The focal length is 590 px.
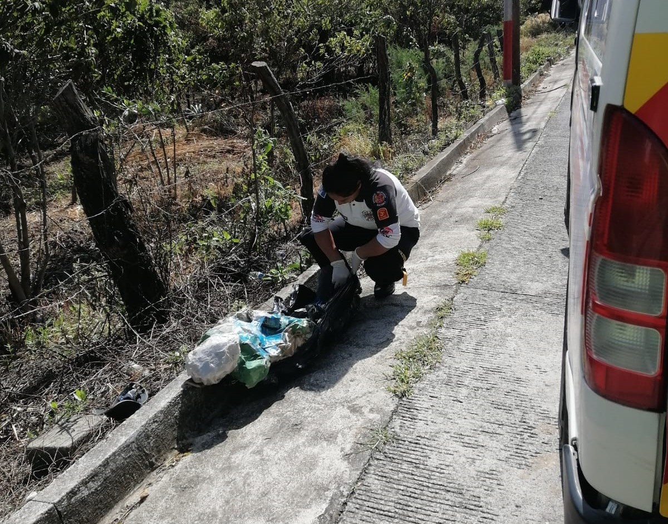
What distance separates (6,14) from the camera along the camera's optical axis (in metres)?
4.83

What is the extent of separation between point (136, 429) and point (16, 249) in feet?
13.1

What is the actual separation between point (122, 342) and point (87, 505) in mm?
1409

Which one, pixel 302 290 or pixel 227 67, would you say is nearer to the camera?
pixel 302 290

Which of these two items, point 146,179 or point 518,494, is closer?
point 518,494

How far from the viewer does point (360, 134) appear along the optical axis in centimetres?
891

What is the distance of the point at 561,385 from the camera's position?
2.25m

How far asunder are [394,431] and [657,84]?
2.05 meters

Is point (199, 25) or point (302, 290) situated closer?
point (302, 290)

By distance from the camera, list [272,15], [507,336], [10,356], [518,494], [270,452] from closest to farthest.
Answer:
[518,494] < [270,452] < [507,336] < [10,356] < [272,15]

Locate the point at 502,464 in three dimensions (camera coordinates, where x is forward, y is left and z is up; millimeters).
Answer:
(2566, -732, -878)

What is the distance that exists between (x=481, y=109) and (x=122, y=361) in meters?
8.08

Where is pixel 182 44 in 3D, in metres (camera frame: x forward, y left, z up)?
(8.51, 2.18, 3.13)

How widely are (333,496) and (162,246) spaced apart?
2.25 meters

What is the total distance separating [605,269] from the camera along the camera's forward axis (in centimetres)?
140

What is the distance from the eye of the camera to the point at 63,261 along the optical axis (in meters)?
6.47

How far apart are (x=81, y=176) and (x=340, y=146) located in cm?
509

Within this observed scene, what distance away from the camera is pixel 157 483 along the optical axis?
9.20ft

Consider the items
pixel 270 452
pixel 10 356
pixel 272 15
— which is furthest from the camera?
pixel 272 15

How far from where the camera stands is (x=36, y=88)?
6.09 m

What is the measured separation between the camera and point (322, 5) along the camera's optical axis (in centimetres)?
1023

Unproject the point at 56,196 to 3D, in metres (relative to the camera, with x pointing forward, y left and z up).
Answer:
(9.76, 4.57, 1.08)

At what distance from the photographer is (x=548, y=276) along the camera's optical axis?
164 inches
